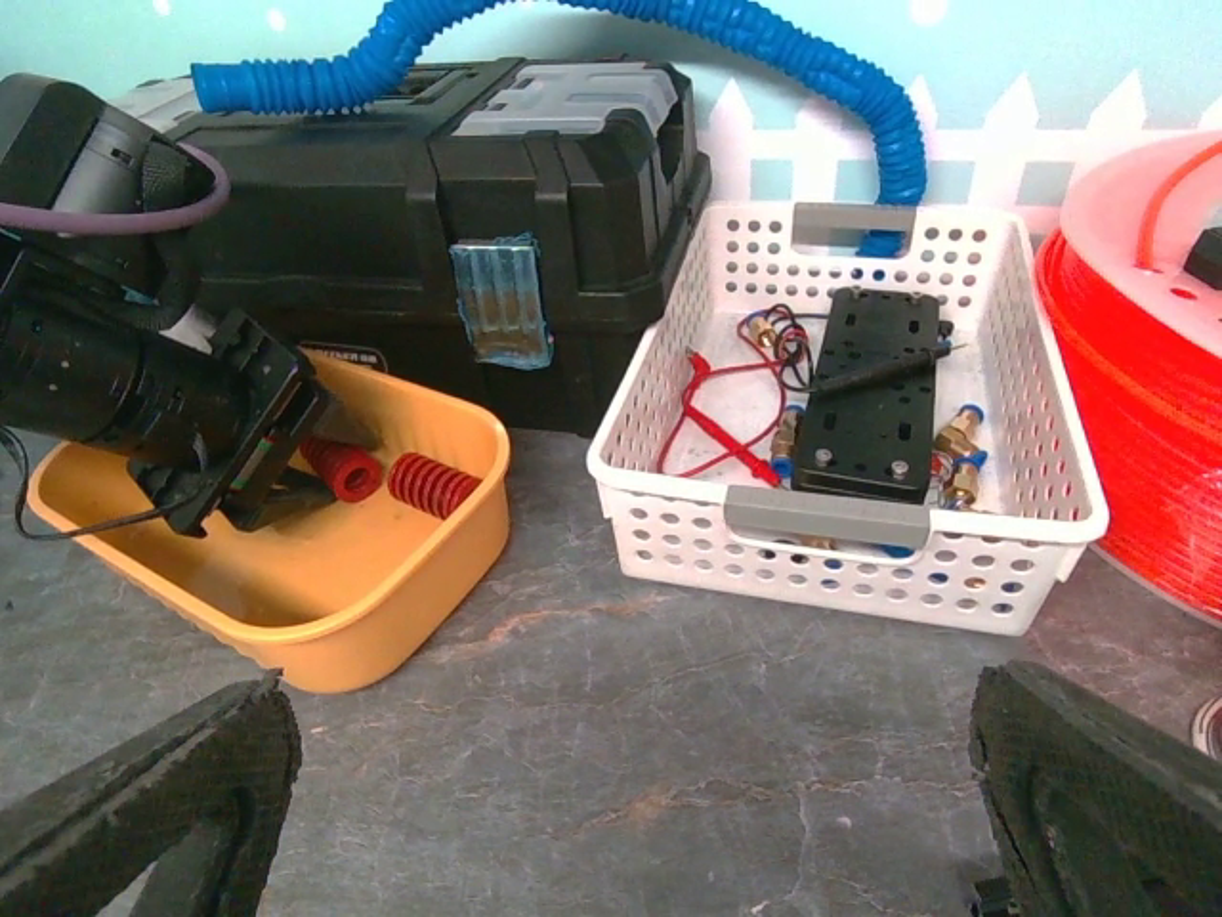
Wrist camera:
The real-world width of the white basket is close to 20.2 cm.
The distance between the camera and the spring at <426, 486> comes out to 41.7 cm.
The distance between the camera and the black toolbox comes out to 37.7 cm.
